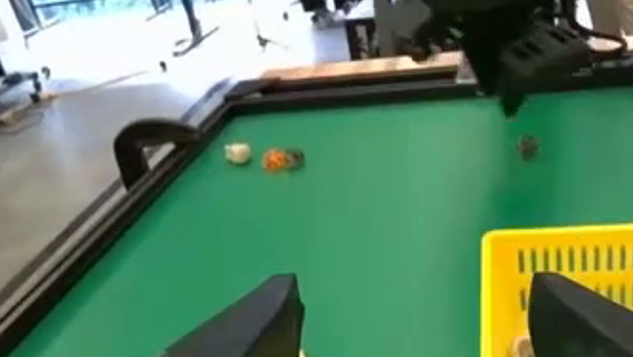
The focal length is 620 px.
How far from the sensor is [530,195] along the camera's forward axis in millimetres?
486

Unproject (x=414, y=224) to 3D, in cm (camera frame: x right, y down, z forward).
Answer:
(7.8, 3.6, 48.2)

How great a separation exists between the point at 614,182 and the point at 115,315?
1.300 feet

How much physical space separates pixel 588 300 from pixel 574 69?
15.43 inches

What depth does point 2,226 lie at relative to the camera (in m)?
2.419

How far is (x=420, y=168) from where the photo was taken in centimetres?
56.3

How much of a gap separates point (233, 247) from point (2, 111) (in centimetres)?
362.6

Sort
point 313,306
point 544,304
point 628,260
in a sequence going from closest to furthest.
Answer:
point 544,304 → point 628,260 → point 313,306

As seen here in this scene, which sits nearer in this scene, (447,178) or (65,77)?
(447,178)

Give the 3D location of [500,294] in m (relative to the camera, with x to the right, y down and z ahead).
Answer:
(0.101, 0.064, 0.331)

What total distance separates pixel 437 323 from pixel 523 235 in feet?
0.258

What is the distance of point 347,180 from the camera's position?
57.0 cm

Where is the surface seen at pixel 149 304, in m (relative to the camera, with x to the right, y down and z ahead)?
(-0.120, 0.091, 0.453)

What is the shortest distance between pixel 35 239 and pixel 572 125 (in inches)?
83.47

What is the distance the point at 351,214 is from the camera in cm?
51.5

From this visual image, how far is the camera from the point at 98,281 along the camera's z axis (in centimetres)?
49.4

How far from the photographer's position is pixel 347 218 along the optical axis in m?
0.510

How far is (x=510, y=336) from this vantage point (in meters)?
0.327

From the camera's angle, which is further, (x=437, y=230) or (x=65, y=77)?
(x=65, y=77)

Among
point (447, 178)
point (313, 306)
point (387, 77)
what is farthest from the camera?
point (387, 77)

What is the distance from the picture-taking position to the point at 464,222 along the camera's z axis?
47.1 cm

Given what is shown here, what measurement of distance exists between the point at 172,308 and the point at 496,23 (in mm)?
311
